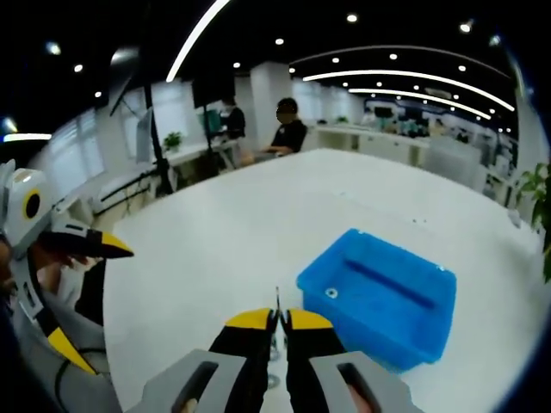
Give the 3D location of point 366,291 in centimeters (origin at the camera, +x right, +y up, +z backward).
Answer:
(11.4, -9.4, -20.4)

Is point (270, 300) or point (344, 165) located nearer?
point (270, 300)

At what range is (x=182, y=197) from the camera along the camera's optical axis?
55.6 centimetres

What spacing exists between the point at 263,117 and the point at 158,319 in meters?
3.745

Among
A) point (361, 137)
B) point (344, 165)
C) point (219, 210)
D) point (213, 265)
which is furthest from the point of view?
point (361, 137)

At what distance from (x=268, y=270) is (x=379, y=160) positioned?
805mm

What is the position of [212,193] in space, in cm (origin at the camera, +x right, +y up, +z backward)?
(-21.1, 8.3, -55.5)

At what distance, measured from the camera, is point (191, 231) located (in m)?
0.371

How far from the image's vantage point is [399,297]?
183 millimetres

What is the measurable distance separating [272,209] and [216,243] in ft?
0.507

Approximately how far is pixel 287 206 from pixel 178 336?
13.45 inches

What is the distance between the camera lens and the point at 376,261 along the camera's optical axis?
216 millimetres

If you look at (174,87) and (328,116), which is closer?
(174,87)

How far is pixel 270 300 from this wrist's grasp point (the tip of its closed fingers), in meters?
0.099

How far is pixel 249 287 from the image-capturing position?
0.235 m

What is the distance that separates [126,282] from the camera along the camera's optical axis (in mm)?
237

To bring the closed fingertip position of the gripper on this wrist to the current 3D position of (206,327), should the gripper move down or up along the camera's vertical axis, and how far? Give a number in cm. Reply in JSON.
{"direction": "down", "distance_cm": 6.9}

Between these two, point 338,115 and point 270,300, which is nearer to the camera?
point 270,300

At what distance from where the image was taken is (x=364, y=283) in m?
0.215

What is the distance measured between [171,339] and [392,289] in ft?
0.951

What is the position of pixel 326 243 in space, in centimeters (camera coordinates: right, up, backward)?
(8.2, -4.2, -29.9)

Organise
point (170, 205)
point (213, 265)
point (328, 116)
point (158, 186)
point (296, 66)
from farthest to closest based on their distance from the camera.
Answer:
1. point (328, 116)
2. point (296, 66)
3. point (158, 186)
4. point (170, 205)
5. point (213, 265)

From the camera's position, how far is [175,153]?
2.195 m

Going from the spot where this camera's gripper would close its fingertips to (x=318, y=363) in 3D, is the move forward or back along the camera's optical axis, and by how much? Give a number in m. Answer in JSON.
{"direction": "back", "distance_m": 0.078}

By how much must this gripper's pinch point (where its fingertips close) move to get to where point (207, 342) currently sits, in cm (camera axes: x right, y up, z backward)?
(-8.4, -7.9, -3.8)

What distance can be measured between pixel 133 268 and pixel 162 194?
6.249 feet

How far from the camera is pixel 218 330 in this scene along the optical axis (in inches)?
7.00
